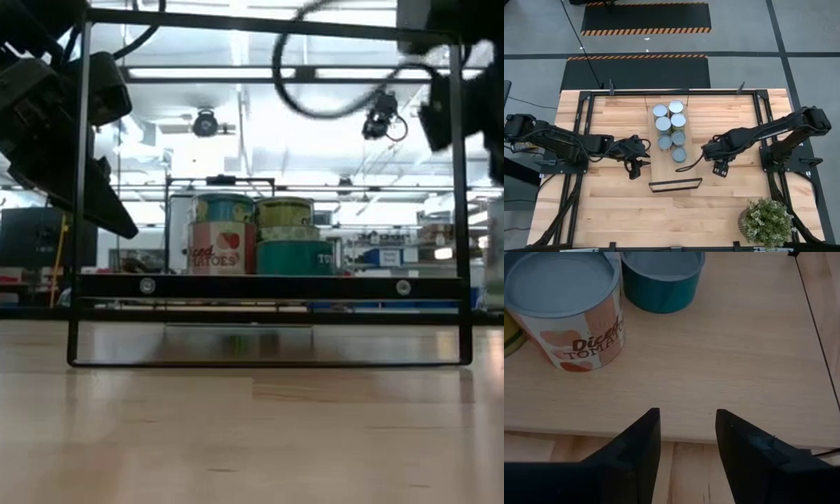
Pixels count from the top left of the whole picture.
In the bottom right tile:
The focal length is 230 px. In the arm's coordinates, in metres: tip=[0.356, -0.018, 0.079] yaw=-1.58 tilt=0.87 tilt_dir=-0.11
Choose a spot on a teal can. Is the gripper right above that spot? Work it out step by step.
Teal can: pixel (659, 277)
Going straight down, the gripper lands at: (673, 458)
Gap right in the picture ~ -0.019 m
Gap up in the picture ~ 0.108 m
Picture right, in the arm's axes = (cos(yaw), sin(yaw)) = (cos(-1.58), sin(-1.58)) = (-0.009, -1.000)
Picture up, in the arm's axes = (-sin(yaw), cos(yaw)) = (1.000, -0.009)
Move = gap right * picture right + gap up * picture up = -0.019 * (-0.009, -1.000) + 0.108 * (1.000, -0.009) = (0.108, 0.018) m
Target = tip + move = (0.356, -0.018) + (0.108, 0.018) = (0.464, 0.000) m
Distance to move = sqrt(0.108**2 + 0.018**2) = 0.109 m
Lined up (within 0.02 m)? 0.109 >= 0.02, so no
